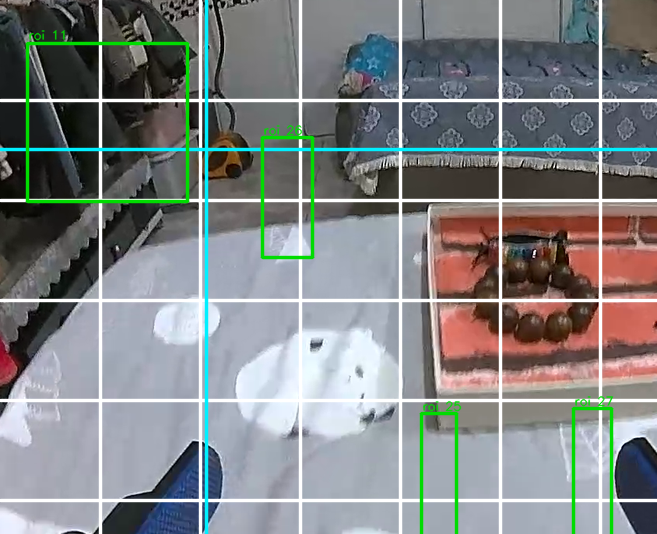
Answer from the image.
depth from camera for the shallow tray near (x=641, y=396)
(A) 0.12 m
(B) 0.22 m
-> B
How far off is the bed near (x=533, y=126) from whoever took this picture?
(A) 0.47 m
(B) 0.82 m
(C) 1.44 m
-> C
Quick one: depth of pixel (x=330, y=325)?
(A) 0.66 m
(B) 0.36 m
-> B
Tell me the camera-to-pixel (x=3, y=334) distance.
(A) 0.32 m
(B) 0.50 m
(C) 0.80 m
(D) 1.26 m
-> D
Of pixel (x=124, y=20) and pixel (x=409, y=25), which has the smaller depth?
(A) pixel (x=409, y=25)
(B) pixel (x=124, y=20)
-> B
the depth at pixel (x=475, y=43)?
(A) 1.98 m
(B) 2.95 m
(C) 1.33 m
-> B
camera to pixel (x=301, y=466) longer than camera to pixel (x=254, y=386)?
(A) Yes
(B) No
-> B
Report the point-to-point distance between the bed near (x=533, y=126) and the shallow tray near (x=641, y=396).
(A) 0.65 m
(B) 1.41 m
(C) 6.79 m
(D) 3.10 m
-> B
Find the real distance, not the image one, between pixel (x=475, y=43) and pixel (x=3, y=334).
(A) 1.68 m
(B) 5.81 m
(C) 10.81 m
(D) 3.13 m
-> D
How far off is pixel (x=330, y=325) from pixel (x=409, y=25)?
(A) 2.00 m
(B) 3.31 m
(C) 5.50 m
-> B
